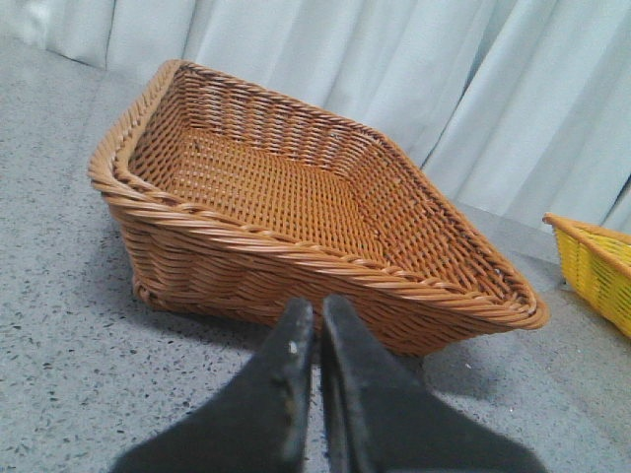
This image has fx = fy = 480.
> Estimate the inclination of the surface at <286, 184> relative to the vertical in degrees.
about 88 degrees
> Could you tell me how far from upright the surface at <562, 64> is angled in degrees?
about 0 degrees
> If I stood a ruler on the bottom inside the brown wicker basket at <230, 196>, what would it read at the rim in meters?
about 0.056 metres
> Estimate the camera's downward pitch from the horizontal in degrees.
about 23 degrees
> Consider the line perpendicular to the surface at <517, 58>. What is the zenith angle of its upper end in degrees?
about 89 degrees
